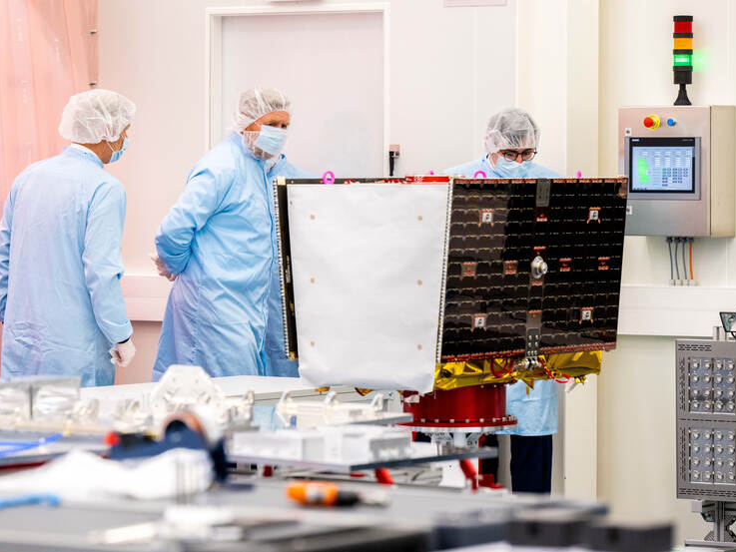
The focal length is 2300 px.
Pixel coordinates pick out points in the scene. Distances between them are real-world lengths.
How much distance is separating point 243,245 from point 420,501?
5059 millimetres

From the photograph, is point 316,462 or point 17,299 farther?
point 17,299

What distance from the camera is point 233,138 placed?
29.3ft

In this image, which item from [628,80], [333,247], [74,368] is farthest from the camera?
[628,80]

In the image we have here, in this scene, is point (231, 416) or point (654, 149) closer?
point (231, 416)

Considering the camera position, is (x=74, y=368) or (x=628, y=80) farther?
(x=628, y=80)

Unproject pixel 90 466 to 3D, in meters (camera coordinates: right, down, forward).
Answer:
(-0.45, 0.31, 3.72)

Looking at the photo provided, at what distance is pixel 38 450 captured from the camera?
4.59 metres

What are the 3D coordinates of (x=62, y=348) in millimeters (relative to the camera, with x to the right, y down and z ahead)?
(-1050, 250, 7878)

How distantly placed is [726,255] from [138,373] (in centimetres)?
293

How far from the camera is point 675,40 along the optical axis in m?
9.07

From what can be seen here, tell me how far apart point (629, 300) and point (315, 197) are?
4.14 metres

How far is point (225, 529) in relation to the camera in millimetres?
3006

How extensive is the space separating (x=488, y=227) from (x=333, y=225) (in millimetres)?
361

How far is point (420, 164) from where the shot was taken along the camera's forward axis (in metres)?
10.1

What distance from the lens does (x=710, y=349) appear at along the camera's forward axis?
8308 mm

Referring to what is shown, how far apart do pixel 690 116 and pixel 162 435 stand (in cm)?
554

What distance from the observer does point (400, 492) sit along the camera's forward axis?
380 centimetres

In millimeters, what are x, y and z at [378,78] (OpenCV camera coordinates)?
(49, -890, 10329)

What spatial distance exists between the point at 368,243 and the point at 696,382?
3.30 meters

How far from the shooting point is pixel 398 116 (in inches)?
398

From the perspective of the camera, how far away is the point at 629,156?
9263 mm

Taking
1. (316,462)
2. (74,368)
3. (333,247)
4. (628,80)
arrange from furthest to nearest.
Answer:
(628,80)
(74,368)
(333,247)
(316,462)
